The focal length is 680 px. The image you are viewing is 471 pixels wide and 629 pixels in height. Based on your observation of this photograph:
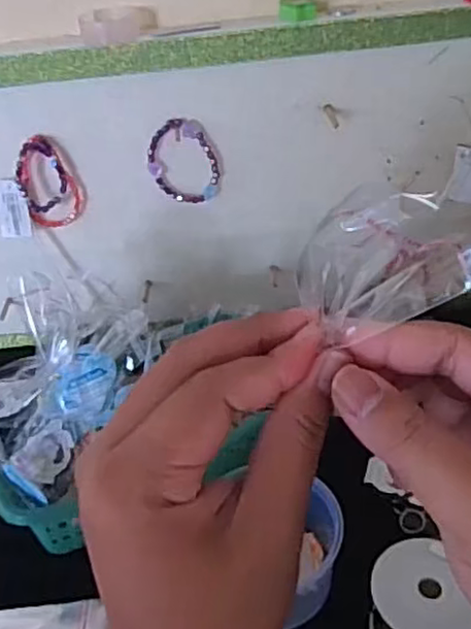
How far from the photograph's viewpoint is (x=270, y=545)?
0.721ft

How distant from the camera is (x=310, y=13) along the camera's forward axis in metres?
0.55

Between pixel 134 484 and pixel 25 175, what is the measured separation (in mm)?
477

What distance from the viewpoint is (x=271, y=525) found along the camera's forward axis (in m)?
0.22

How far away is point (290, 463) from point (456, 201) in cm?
47.6

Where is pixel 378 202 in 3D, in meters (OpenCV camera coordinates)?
(0.136, -0.106, 0.633)

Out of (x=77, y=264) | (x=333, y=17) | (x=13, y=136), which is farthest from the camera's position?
(x=77, y=264)

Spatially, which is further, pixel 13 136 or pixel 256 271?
pixel 256 271

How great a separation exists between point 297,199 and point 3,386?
12.62 inches

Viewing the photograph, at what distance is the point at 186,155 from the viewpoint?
1.995 ft

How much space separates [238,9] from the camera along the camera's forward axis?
0.58 metres

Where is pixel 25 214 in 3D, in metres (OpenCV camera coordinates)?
(-0.199, -0.095, 0.636)

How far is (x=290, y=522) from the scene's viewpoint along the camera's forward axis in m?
0.22

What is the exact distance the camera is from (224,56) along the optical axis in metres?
0.56

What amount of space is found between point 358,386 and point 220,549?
67mm

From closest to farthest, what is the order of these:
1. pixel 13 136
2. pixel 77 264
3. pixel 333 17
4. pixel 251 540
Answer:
1. pixel 251 540
2. pixel 333 17
3. pixel 13 136
4. pixel 77 264

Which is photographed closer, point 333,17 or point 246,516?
point 246,516

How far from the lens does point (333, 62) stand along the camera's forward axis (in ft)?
1.89

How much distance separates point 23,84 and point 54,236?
0.15 m

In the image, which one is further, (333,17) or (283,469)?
(333,17)

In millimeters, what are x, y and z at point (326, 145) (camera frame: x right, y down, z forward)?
(85, -159, 625)

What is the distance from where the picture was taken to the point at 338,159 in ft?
2.06

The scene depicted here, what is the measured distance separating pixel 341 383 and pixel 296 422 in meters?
0.02
